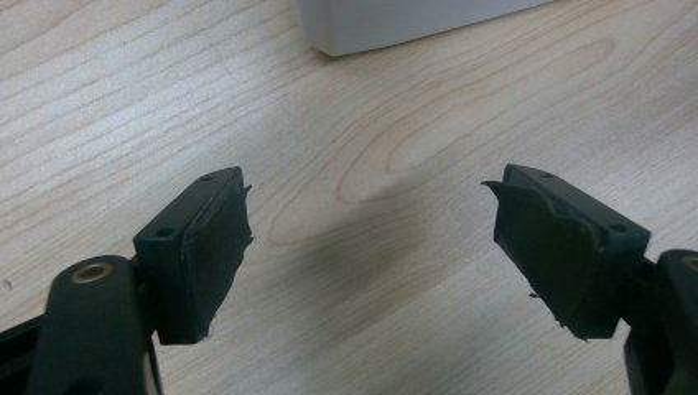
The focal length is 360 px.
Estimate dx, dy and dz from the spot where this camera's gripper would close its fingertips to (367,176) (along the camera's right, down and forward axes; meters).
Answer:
(0.003, -0.003, 0.032)

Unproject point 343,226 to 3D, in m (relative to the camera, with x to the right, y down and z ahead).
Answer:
(-0.002, 0.011, 0.138)

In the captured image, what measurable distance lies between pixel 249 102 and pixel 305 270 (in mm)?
68

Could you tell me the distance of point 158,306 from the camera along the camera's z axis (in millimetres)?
75

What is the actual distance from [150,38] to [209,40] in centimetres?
2.3

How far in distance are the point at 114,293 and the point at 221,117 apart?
8.8cm

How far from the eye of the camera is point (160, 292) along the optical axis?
7.3 centimetres

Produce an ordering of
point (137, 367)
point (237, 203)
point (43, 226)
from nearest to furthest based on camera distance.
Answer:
point (137, 367) → point (237, 203) → point (43, 226)

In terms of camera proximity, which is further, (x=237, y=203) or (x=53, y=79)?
(x=53, y=79)

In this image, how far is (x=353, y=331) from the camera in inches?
5.34

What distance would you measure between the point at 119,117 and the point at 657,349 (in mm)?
168

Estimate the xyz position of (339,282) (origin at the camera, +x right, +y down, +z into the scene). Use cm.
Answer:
(-0.4, 3.2, 13.6)

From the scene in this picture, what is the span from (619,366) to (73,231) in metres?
0.217

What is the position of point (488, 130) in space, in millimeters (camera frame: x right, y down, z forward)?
(56, -27, 143)

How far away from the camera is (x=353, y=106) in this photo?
14.1 centimetres

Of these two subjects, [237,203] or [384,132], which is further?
[384,132]

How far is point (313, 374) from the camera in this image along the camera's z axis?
0.134m

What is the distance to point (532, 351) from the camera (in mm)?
139

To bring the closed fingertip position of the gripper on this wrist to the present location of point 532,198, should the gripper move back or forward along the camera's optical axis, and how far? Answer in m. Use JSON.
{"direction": "back", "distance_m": 0.020}

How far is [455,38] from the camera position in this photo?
0.475ft

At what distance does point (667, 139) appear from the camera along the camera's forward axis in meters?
0.147

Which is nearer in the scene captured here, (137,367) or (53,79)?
(137,367)

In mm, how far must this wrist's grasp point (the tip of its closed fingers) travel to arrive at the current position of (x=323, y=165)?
35

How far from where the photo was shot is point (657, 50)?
0.490 feet

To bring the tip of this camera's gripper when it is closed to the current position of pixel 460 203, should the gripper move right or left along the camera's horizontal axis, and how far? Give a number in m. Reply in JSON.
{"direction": "right", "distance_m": 0.039}

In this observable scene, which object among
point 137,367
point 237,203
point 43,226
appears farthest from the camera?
point 43,226

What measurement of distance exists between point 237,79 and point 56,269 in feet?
0.319
